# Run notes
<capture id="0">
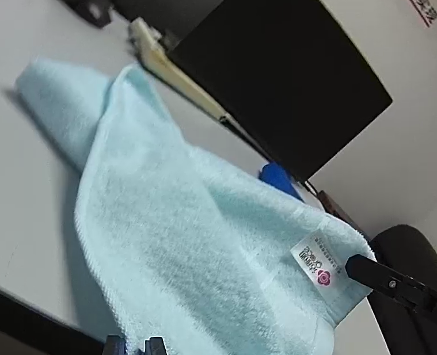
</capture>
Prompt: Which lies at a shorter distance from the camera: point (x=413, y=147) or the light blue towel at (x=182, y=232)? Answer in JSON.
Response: {"value": "light blue towel at (x=182, y=232)"}

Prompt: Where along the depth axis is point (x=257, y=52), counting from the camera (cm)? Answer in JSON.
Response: {"value_cm": 60.8}

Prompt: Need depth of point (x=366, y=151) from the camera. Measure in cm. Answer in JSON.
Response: {"value_cm": 232.0}

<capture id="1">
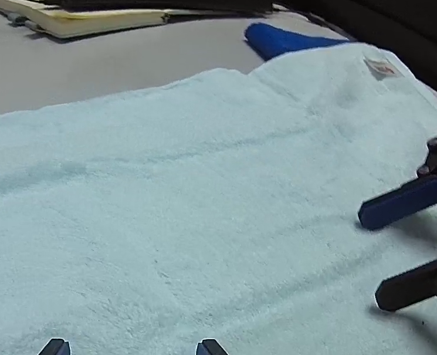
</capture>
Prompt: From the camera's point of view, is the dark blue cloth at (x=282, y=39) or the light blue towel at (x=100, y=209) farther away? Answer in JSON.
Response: {"value": "dark blue cloth"}

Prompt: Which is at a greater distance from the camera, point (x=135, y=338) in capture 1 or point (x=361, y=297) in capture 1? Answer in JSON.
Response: {"value": "point (x=361, y=297) in capture 1"}

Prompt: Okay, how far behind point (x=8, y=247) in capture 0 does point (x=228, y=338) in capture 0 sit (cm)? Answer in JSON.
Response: {"value_cm": 3.7}

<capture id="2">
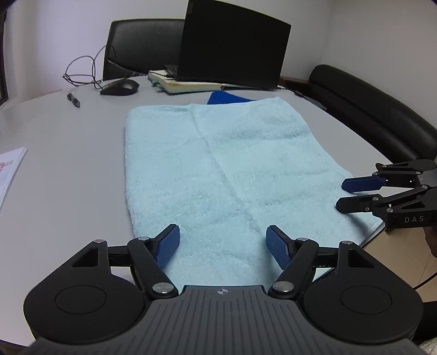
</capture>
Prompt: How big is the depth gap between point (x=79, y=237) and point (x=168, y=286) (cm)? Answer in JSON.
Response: {"value_cm": 8.3}

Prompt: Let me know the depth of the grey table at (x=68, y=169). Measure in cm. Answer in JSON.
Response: {"value_cm": 20.6}

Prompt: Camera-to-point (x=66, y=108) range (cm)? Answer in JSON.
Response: {"value_cm": 35.3}

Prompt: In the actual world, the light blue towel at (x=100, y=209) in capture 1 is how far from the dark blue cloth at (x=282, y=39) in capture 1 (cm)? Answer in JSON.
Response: {"value_cm": 32.8}

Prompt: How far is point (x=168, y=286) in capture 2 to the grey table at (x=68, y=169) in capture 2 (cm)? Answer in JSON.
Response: {"value_cm": 23.5}

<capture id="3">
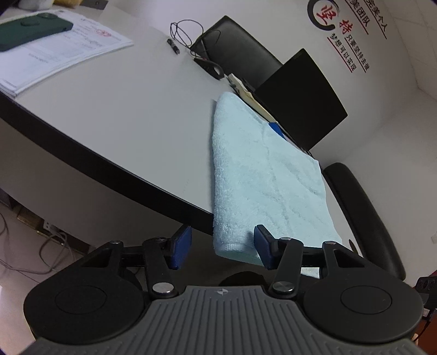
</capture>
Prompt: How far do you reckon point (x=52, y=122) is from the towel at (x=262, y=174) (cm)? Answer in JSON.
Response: {"value_cm": 23.7}

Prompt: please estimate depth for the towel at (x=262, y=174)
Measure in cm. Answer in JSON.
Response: {"value_cm": 26.3}

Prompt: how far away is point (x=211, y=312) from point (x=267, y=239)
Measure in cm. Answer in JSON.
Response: {"value_cm": 7.3}

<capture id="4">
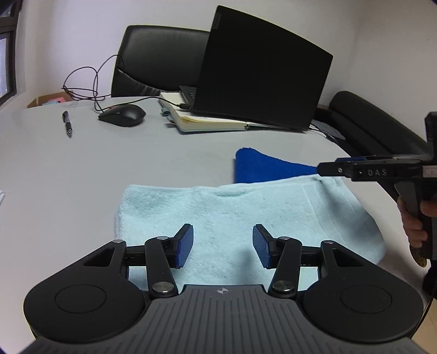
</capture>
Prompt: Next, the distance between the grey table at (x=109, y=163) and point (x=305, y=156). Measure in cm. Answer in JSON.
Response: {"value_cm": 35.5}

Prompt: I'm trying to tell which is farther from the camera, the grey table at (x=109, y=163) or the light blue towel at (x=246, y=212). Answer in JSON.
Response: {"value": "grey table"}

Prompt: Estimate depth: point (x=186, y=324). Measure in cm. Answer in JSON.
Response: {"value_cm": 4.4}

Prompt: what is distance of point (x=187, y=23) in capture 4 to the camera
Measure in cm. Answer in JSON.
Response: {"value_cm": 121.5}

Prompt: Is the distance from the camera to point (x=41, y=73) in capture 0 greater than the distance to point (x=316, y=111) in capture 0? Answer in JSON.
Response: {"value": false}

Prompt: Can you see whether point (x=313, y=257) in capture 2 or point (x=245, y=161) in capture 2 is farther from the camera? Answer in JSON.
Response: {"value": "point (x=245, y=161) in capture 2"}

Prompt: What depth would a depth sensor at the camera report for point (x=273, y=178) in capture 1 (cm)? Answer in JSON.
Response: {"value_cm": 28.2}

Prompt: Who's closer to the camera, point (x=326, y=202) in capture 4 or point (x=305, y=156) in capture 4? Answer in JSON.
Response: {"value": "point (x=326, y=202) in capture 4"}

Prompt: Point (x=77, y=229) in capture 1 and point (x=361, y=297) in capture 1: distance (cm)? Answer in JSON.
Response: {"value_cm": 15.1}

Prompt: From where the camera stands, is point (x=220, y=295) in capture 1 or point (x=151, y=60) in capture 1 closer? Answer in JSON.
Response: {"value": "point (x=220, y=295) in capture 1"}

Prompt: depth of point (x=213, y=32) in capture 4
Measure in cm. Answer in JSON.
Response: {"value_cm": 29.2}

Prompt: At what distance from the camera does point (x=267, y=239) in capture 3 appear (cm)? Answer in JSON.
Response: {"value_cm": 11.6}

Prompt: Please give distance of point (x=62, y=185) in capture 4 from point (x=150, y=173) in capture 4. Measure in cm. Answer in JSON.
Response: {"value_cm": 12.7}

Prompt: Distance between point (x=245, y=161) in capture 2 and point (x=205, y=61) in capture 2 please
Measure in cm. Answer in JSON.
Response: {"value_cm": 33.0}

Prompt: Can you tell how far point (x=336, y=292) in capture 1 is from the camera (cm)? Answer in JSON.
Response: {"value_cm": 21.4}

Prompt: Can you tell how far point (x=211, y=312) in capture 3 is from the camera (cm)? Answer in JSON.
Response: {"value_cm": 5.0}

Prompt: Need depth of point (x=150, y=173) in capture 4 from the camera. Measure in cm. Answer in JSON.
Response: {"value_cm": 26.4}

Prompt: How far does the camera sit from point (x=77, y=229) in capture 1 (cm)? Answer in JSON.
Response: {"value_cm": 21.6}

